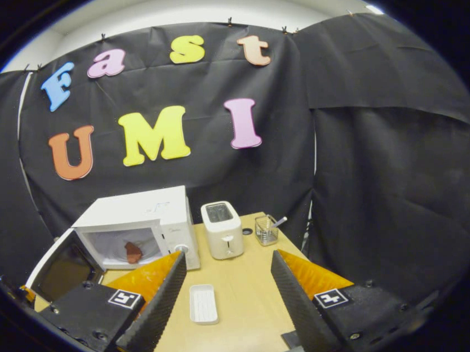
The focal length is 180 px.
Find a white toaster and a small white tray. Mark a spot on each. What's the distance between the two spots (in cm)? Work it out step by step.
White toaster: pixel (221, 220), depth ≈ 61.9 cm
Small white tray: pixel (204, 315), depth ≈ 35.5 cm
Difference in the image plane ≈ 26.0 cm
Depth difference = 61.9 − 35.5 = 26.4 cm
Total distance = √(difference in the image plane² + depth difference²) = √(26.0² + 26.4²) = 37.1 cm
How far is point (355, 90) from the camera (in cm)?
53.8
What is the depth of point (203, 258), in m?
0.633
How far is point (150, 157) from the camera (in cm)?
86.3
